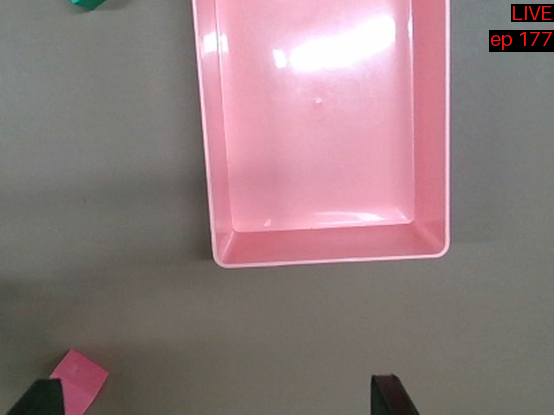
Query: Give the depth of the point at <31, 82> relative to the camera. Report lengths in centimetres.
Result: around 60.0 cm
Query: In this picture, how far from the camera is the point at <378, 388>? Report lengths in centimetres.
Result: around 14.0 cm
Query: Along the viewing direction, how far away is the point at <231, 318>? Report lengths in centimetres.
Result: around 66.7 cm
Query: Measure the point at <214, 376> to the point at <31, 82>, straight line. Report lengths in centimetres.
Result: around 43.4 cm
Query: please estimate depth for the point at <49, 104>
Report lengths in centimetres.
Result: around 60.6 cm
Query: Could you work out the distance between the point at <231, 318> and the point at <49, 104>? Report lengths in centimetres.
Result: around 34.5 cm
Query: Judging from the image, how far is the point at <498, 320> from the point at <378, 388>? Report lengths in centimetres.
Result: around 58.3 cm
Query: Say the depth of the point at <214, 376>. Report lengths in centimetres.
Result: around 68.7 cm
